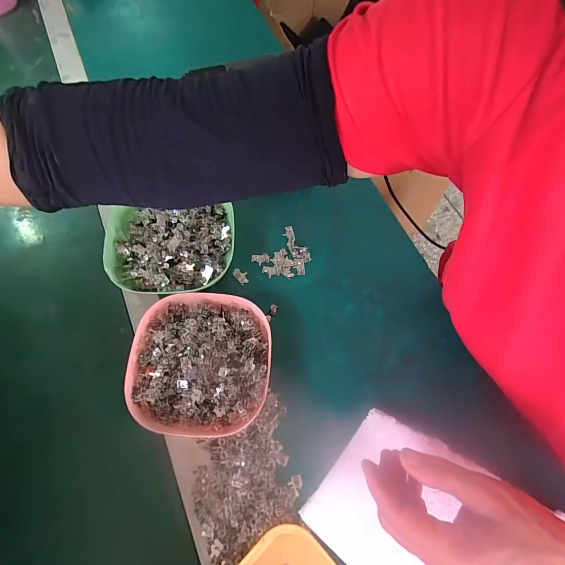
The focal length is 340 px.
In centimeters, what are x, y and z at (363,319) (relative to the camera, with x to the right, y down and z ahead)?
(9.1, 4.1, 37.9)

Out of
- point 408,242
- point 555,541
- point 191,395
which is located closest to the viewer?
point 555,541

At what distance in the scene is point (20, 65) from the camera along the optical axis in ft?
1.732

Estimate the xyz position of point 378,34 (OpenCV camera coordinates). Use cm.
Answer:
(4.5, -11.6, 15.9)

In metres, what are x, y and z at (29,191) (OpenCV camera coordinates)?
(-0.160, -0.058, 0.215)

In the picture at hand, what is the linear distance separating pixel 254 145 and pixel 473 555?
26.7 centimetres

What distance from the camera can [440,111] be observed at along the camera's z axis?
163 millimetres

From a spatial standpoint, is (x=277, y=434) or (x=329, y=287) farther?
(x=329, y=287)

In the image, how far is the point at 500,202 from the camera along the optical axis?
0.597 ft

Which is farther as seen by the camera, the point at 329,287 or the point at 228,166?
the point at 329,287

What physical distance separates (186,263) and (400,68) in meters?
0.283

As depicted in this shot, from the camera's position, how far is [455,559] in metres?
0.198

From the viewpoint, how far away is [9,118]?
0.194 metres

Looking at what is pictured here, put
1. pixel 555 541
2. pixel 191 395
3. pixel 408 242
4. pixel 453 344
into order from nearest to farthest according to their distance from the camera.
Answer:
pixel 555 541 < pixel 191 395 < pixel 453 344 < pixel 408 242

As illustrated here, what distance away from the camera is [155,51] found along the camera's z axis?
635 mm

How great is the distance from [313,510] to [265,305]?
0.200 meters

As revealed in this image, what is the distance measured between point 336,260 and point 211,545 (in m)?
0.305

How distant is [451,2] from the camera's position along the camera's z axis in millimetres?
144

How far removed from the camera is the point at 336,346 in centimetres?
36.7

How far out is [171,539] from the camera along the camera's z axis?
1.070 feet

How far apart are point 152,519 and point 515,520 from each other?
1.016 feet

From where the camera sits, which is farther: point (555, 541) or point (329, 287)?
point (329, 287)

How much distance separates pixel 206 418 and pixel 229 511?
8.1 centimetres
